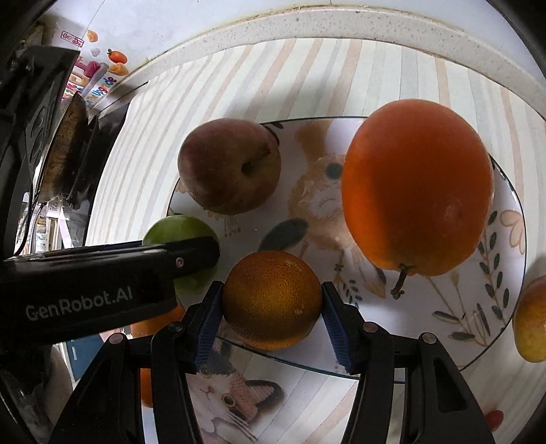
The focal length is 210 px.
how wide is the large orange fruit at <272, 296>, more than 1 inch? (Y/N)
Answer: Y.
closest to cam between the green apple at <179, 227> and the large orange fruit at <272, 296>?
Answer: The nearer one is the large orange fruit.
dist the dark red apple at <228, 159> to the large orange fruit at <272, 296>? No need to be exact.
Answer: My estimate is 0.07 metres.
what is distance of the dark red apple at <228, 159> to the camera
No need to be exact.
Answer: Maybe 0.10 metres.
